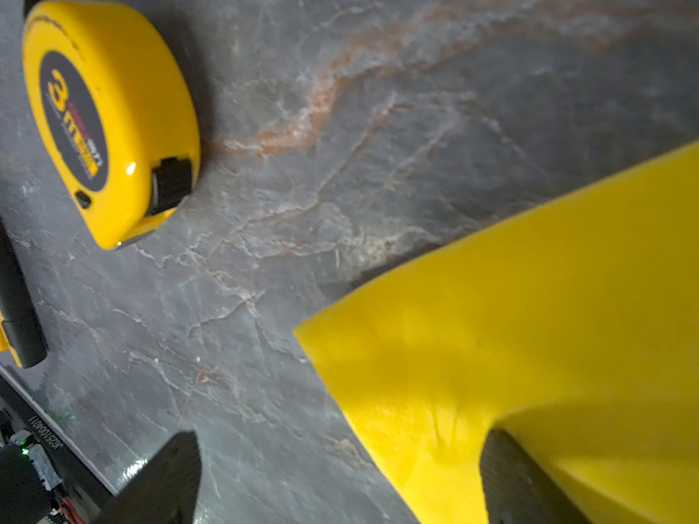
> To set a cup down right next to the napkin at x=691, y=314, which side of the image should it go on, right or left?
right
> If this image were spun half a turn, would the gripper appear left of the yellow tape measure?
yes
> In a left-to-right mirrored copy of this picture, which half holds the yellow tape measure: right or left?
right
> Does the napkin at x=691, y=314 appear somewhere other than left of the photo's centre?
yes
